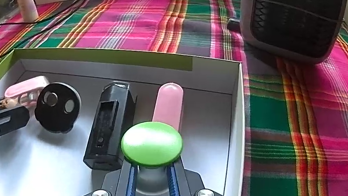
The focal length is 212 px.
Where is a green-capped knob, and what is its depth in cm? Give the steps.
Pixel: (152, 144)
Endpoints: (120, 145), (182, 145)
Size in pixels = 182 - 120 = 62 px
Real size ≈ 3.3 cm
Depth = focal length × real size / size in pixels = 212 × 3.3 / 62 = 11.3 cm
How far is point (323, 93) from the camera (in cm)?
16.2
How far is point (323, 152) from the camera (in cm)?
12.2
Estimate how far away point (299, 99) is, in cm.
16.0
